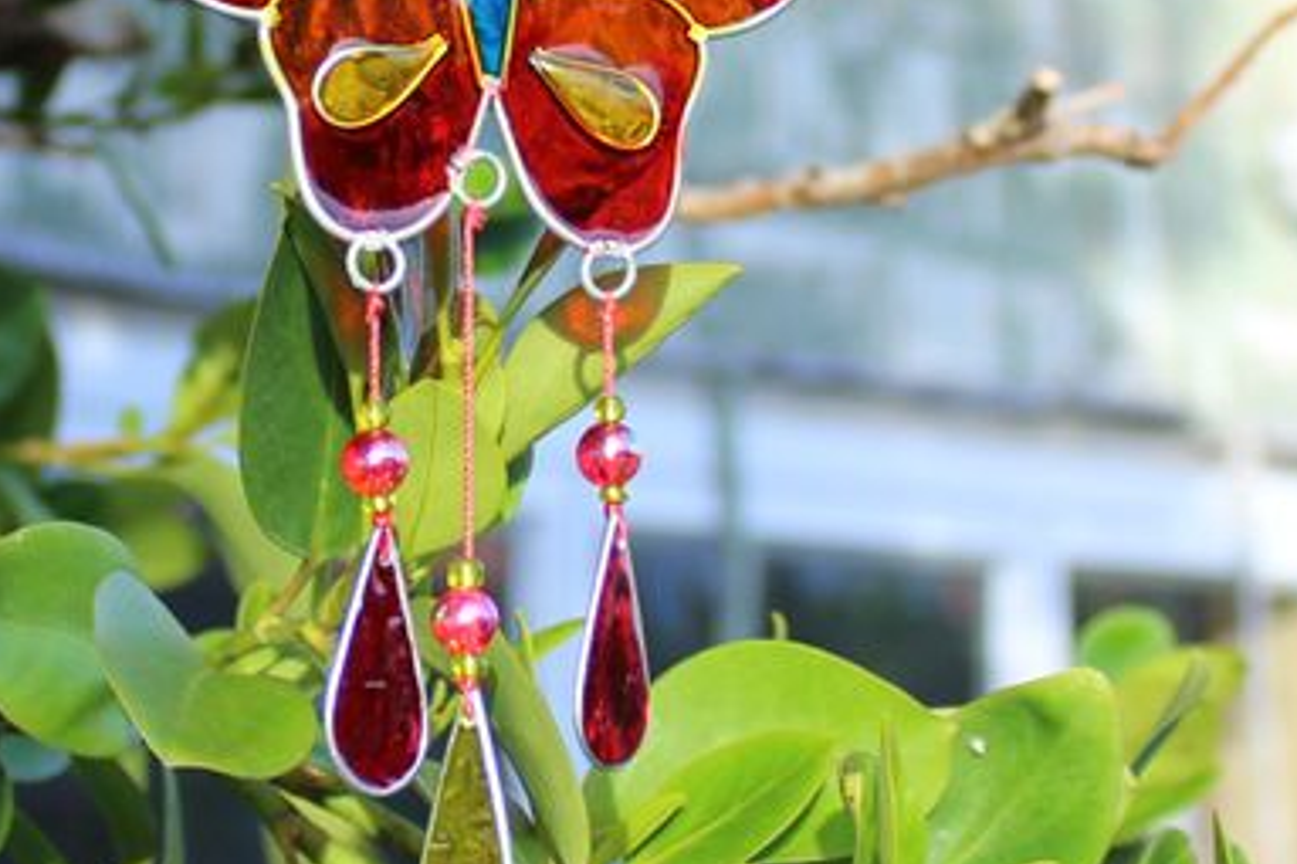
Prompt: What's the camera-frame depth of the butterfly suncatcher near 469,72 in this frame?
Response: The butterfly suncatcher near 469,72 has a depth from the camera of 66.6 centimeters.

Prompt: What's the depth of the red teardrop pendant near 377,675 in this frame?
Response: The red teardrop pendant near 377,675 has a depth from the camera of 59.9 centimeters.

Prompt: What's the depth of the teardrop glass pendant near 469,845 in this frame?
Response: The teardrop glass pendant near 469,845 has a depth from the camera of 59.1 centimeters.

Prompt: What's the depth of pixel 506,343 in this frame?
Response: Pixel 506,343 has a depth from the camera of 63.3 centimeters.

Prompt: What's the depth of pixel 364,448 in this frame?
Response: Pixel 364,448 has a depth from the camera of 60.4 centimeters.

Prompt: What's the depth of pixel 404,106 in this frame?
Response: Pixel 404,106 has a depth from the camera of 65.3 centimeters.

